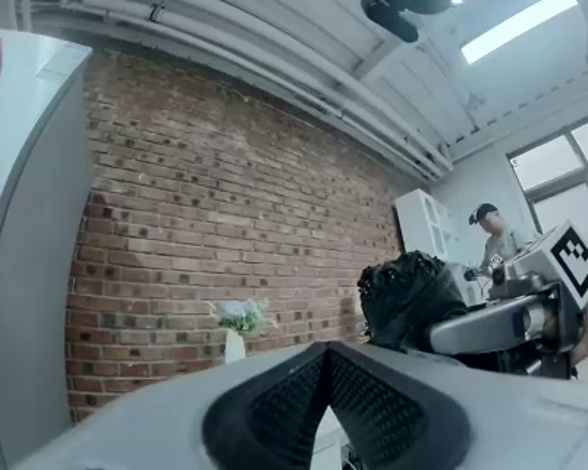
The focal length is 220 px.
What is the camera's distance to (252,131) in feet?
4.30

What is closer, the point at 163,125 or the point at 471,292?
the point at 163,125

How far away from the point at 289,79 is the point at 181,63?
740 mm

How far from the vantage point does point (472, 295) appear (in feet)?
6.18

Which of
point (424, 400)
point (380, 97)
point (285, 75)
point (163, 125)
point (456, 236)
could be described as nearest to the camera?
point (424, 400)

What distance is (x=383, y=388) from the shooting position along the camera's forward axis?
6.6 cm

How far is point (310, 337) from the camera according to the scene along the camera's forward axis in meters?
1.09

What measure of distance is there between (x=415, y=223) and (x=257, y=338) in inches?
60.40

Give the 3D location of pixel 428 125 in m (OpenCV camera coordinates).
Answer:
(1.562, -1.320, 2.175)

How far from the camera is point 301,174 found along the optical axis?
1419 mm

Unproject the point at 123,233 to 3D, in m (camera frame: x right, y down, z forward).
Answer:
(-0.681, -0.008, 0.784)

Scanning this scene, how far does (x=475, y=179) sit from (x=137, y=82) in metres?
3.43

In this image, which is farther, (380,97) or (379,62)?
(380,97)

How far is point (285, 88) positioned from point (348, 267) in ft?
4.67

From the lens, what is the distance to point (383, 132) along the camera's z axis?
183.7 centimetres

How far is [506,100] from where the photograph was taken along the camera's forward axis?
1.65 m

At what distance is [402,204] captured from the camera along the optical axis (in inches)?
72.79

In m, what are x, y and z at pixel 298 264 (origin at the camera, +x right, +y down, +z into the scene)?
(0.023, 0.160, 1.196)

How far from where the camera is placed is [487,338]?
0.411ft

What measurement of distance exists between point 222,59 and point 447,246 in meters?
2.45

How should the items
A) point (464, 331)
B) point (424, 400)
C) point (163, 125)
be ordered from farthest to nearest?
point (163, 125), point (464, 331), point (424, 400)

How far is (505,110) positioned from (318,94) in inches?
94.79

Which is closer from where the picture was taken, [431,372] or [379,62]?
[431,372]
